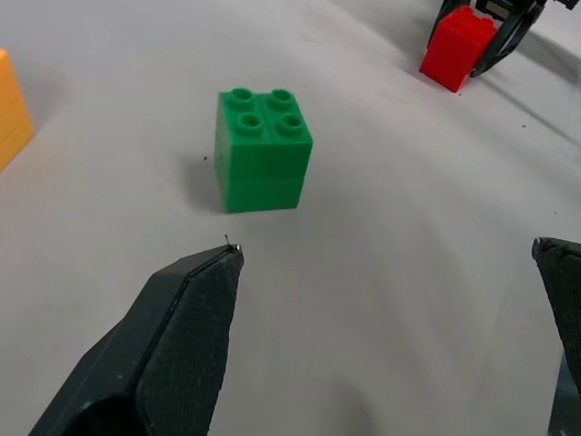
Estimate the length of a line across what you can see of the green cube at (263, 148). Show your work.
True size ≈ 4.7 cm
Edges: (263, 93), (263, 210)
Size in the image = 210 - 93 = 117 px
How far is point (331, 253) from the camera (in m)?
0.177
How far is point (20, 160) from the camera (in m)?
0.167
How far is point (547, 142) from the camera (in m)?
0.290
